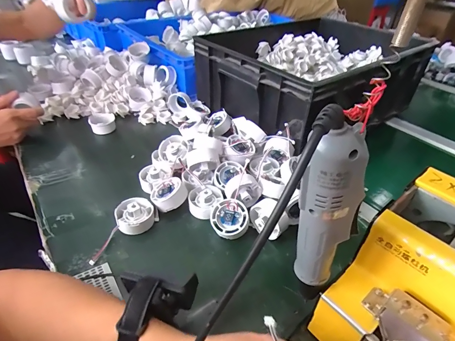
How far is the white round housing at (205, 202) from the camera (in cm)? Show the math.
Opposite edges: (187, 199), (223, 199)
True size: about 5.7 cm
Size in pixels = 223 - 187 = 36 px
Focal length: about 290 px
Distance = focal length * true size / size in pixels = 290 * 5.7 / 36 = 45.9 cm
